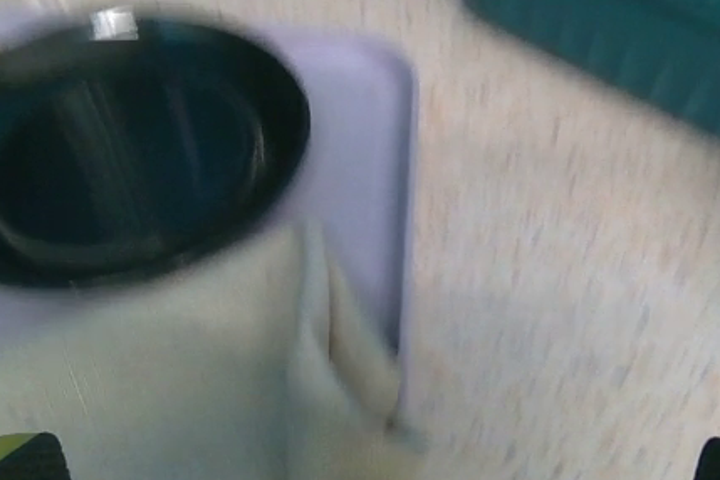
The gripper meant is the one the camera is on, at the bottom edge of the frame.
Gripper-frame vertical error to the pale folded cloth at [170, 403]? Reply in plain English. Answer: Shift 52 millimetres down.
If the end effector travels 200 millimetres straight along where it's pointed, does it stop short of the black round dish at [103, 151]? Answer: Nope
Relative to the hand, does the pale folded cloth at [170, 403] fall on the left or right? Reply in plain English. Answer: Left!
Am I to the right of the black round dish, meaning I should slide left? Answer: Yep
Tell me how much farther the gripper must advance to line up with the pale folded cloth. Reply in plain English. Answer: Still 72 millimetres.
